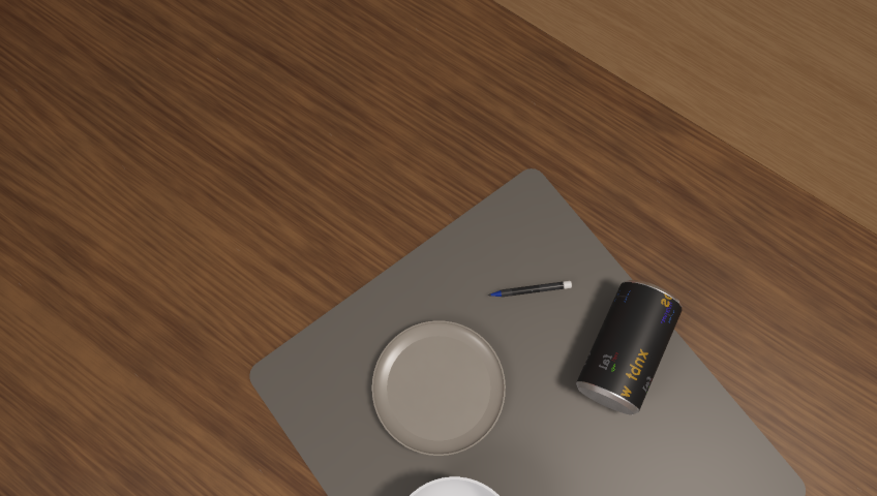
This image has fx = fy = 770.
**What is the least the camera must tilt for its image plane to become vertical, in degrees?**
74°

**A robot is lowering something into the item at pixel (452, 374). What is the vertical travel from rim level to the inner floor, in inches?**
0.3 in

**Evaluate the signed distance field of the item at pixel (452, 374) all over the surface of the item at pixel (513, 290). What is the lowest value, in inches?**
1.7 in

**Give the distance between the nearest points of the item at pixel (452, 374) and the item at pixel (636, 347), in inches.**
2.8 in

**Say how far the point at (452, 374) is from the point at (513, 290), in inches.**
4.3 in

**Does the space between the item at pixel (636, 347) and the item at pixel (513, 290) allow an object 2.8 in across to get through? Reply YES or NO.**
NO

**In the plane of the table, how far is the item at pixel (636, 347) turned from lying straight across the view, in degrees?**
63°

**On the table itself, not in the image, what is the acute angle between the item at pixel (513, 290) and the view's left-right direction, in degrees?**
8°

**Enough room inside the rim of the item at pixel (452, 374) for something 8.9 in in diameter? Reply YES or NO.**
NO

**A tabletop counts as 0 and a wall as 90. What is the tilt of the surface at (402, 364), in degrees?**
0°

